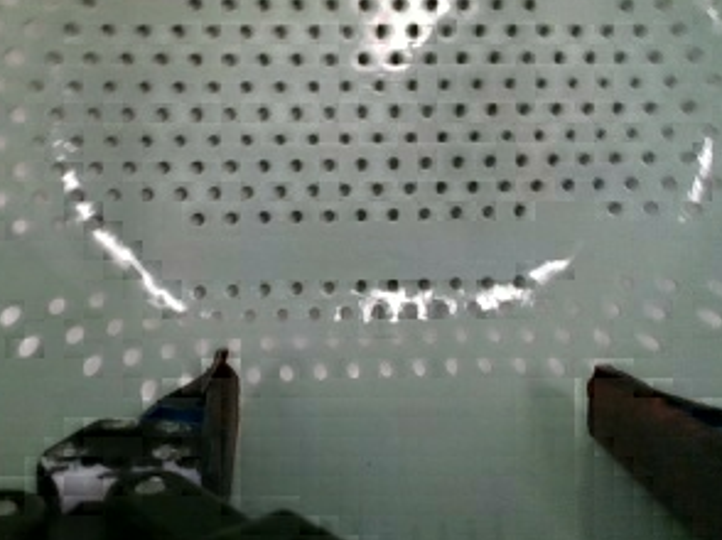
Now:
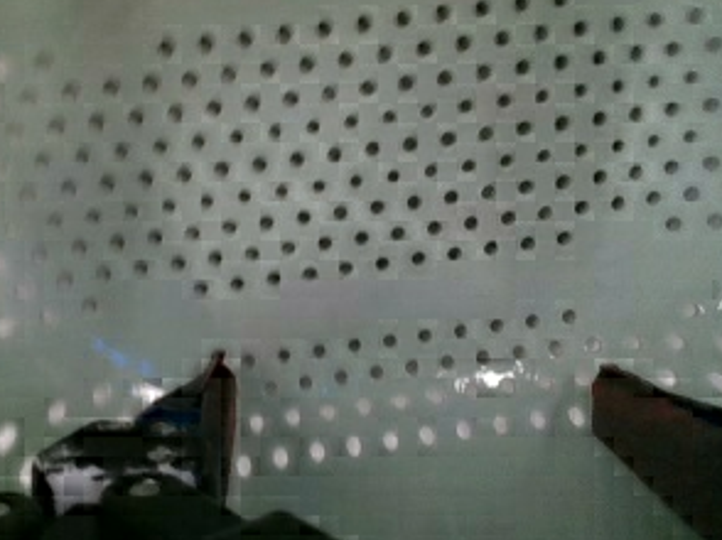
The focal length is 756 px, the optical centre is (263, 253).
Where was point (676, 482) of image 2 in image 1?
on the gripper
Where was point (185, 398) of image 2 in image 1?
on the gripper
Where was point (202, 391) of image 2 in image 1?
on the gripper
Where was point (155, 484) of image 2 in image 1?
on the gripper
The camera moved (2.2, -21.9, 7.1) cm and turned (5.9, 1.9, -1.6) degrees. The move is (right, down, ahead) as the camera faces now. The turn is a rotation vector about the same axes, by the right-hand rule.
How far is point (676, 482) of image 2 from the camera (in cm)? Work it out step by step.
Match in image 1: it moves with the camera, so can't triangulate
Estimated depth ~ 13.9 cm
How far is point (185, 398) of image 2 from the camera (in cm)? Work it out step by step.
Match in image 1: it moves with the camera, so can't triangulate
Estimated depth ~ 13.8 cm
